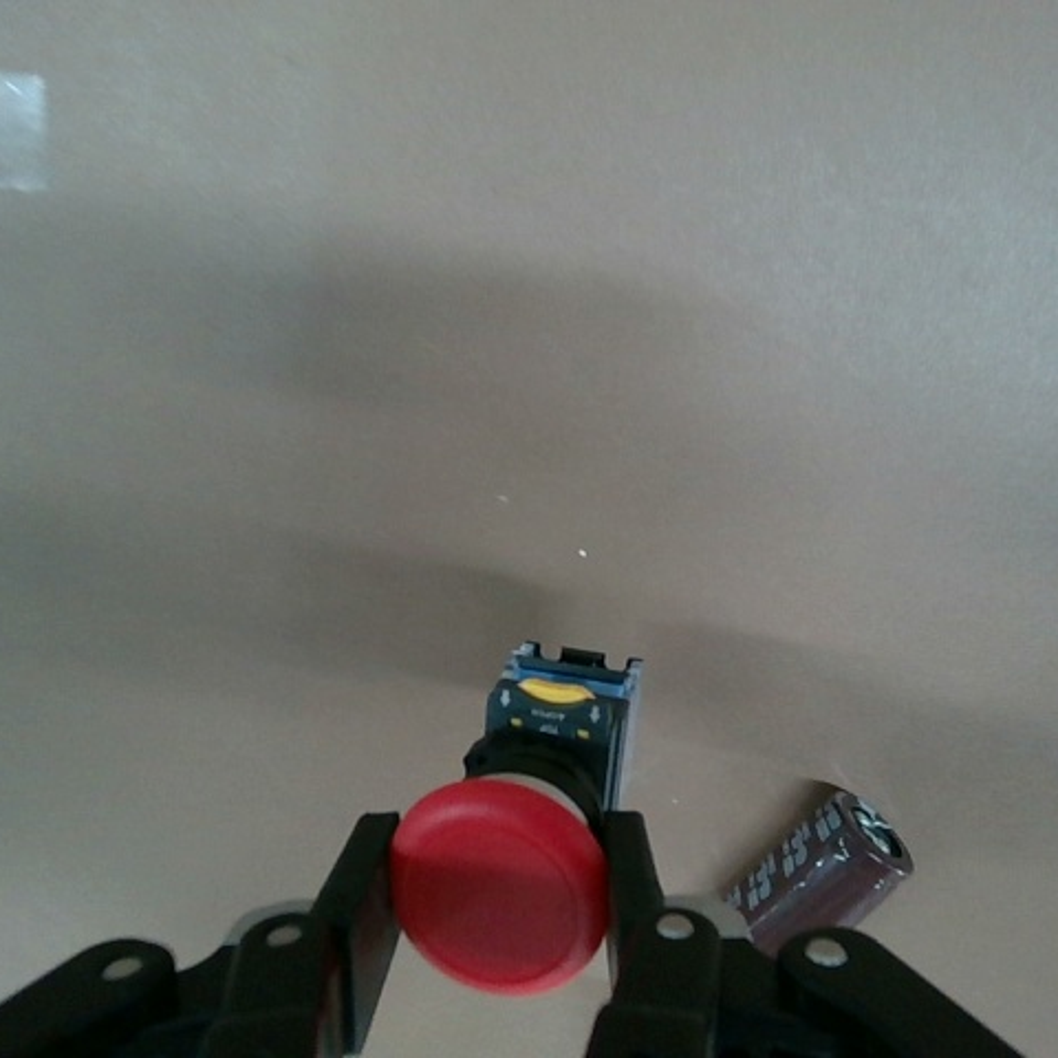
- Measured from the camera's view, what's the offset of the red button at pixel (497, 869) from the yellow button at pixel (552, 693) in left/right, up/down and forward/back? Answer in centimetres. Use signs: + is right and up and forward.
= [-0.9, -2.2, -3.7]
- Does the red button at pixel (497, 869) measure under 2 centimeters across?
= no
